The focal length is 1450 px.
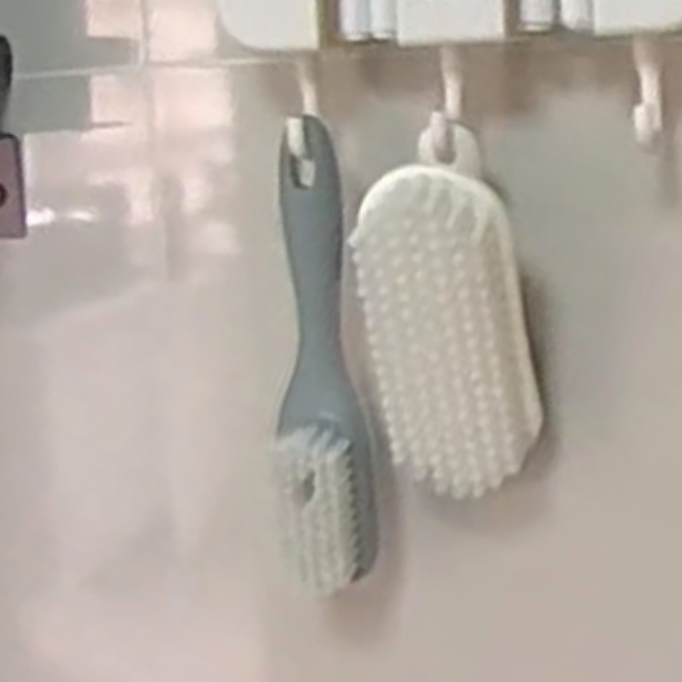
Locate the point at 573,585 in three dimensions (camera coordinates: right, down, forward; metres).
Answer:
(0.094, 0.099, 0.631)

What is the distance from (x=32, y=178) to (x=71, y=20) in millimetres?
76

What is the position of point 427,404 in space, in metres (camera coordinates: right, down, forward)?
(0.031, 0.023, 0.553)

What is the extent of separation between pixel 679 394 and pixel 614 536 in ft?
0.218

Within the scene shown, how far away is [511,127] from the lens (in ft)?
1.867

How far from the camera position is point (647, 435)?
0.604m

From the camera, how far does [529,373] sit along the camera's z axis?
56.2cm

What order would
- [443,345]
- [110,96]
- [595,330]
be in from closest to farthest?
[443,345] < [595,330] < [110,96]

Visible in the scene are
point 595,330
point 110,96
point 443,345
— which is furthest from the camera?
point 110,96

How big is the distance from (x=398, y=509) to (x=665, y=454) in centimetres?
10.8

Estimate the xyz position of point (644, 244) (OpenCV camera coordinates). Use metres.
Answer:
(0.115, -0.038, 0.574)

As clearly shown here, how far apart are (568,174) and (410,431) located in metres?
0.117

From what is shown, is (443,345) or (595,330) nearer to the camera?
(443,345)

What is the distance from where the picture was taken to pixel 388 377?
0.553 metres

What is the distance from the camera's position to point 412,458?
0.568 metres

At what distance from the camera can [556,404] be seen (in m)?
0.601

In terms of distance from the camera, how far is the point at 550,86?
22.12 inches

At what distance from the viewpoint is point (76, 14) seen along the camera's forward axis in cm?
65.6

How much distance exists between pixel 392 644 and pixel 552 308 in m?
0.169

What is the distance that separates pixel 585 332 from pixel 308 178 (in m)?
0.125

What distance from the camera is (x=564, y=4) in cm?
51.5
